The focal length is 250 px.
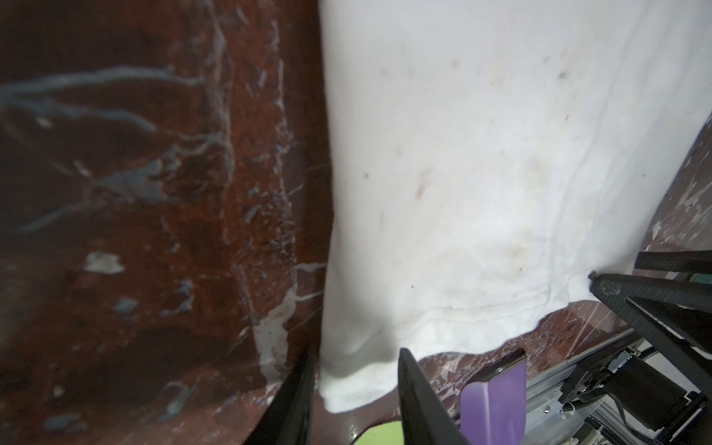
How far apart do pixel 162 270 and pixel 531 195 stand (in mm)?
113

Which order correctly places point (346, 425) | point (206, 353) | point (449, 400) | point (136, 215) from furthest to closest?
point (449, 400)
point (346, 425)
point (206, 353)
point (136, 215)

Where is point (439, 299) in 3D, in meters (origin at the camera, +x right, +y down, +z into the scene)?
(0.034, 0.029, 0.100)

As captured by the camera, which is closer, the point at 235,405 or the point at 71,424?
the point at 71,424

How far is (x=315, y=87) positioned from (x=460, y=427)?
0.240 m

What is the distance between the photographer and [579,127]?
0.267 feet

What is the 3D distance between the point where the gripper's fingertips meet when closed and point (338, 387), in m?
0.012

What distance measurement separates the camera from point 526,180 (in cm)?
8.3

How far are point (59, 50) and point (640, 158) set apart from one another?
194 mm

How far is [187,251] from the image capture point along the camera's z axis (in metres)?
0.061

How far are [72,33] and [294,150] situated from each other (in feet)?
0.128

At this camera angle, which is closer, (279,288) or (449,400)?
(279,288)

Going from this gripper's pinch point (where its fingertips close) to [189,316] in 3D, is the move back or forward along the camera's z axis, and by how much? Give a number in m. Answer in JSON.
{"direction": "back", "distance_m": 0.026}

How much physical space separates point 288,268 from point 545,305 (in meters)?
0.130

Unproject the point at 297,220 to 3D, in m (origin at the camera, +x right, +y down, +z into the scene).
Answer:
(-0.016, 0.000, 0.070)

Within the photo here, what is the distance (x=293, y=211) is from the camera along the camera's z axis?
0.223 feet

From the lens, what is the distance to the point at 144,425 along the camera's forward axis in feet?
0.253

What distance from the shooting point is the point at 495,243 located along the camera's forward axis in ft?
0.305

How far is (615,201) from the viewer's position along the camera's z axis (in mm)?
131

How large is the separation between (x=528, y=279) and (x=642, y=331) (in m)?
0.108

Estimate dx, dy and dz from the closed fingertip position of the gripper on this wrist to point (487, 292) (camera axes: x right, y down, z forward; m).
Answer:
(0.056, -0.023, 0.010)

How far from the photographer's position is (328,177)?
68 millimetres

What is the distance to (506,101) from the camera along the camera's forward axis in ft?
0.219

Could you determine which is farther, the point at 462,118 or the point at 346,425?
the point at 346,425

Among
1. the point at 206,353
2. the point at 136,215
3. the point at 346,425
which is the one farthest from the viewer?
the point at 346,425

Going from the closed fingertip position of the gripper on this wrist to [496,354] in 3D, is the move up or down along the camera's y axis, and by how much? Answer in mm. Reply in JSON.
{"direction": "down", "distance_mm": 36}

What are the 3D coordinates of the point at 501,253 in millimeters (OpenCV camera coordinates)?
(56, 12, 96)
